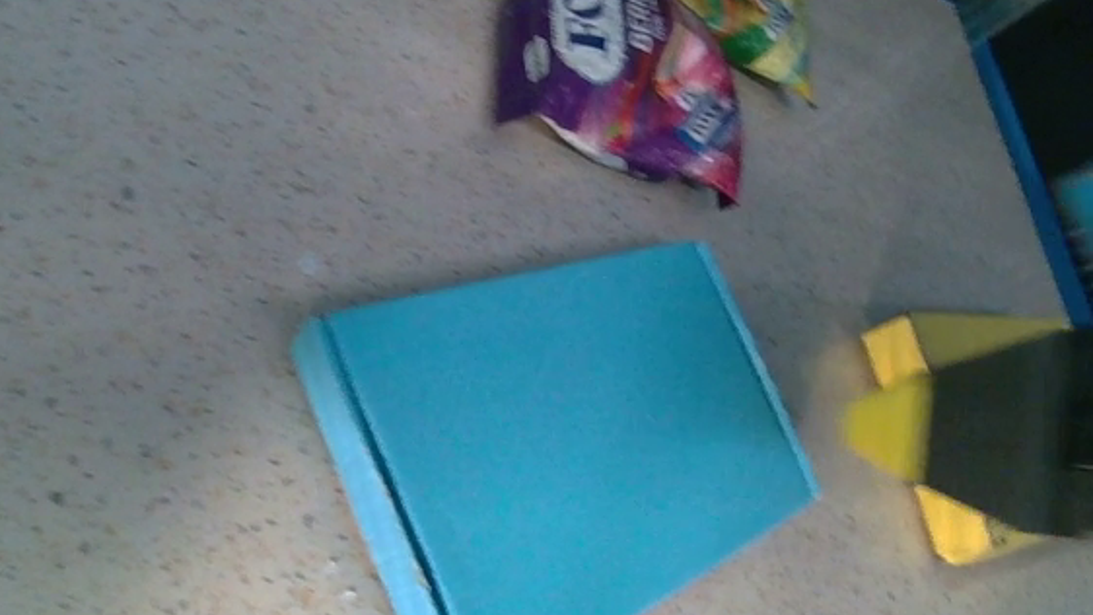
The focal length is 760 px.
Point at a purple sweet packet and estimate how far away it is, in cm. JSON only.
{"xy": [601, 57], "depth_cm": 33.8}
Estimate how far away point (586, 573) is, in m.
0.257
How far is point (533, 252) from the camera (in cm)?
33.7
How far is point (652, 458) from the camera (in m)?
0.289
